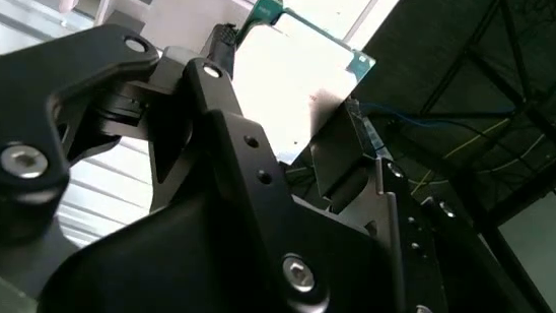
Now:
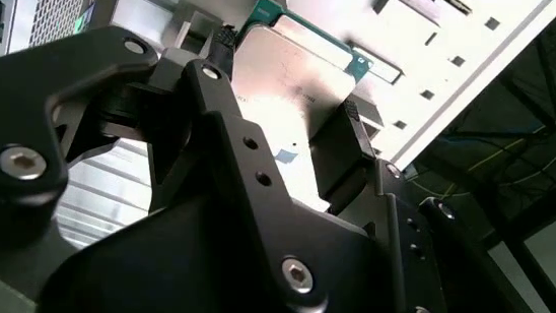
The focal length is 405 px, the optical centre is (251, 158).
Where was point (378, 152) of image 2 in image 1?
hidden
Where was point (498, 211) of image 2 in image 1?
[475, 198]
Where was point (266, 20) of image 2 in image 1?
moved
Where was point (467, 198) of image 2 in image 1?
[445, 186]
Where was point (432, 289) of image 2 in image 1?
on the gripper
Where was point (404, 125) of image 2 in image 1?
hidden
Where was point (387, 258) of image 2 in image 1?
on the gripper
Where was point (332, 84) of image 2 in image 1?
moved
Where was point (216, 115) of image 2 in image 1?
on the gripper
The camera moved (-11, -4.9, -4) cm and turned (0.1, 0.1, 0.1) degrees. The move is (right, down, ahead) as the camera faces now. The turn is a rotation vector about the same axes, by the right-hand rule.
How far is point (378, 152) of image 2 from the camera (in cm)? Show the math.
Same point in image 1: hidden, so can't triangulate
Depth by eye: about 43.3 cm
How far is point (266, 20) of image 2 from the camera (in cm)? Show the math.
Same point in image 1: it moved, so can't triangulate
Depth by eye: about 13.3 cm
